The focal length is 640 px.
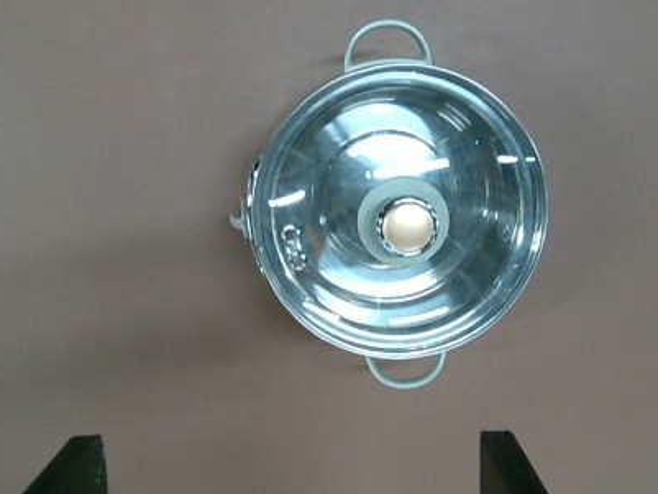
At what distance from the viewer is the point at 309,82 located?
616 mm

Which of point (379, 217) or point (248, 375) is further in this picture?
point (248, 375)

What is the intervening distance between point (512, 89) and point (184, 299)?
393 mm

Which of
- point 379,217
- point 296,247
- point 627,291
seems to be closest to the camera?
point 379,217

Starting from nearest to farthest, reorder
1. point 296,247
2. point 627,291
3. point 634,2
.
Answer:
point 296,247, point 634,2, point 627,291

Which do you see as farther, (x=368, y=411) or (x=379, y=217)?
(x=368, y=411)

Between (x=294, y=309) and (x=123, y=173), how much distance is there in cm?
24.4

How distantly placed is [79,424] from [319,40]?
469 millimetres

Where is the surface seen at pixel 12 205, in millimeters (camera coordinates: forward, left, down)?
(637, 318, -41)

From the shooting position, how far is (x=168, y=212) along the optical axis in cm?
63.9

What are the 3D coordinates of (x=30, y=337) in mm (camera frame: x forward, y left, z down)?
(662, 309, 93)

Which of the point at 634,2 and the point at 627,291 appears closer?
the point at 634,2

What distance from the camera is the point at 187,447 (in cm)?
68.7

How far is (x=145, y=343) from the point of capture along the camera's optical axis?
665 millimetres

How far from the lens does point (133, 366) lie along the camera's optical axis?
2.197ft

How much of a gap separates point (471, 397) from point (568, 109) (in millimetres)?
315

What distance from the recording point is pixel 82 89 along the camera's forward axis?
0.61 metres

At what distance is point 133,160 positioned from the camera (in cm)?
62.9

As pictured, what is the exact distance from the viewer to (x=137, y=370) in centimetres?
67.0

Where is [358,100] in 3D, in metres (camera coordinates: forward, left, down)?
(0.530, -0.025, -0.123)

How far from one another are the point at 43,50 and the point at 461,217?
432mm

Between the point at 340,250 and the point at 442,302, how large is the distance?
0.349 feet

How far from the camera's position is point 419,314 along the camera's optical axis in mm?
554
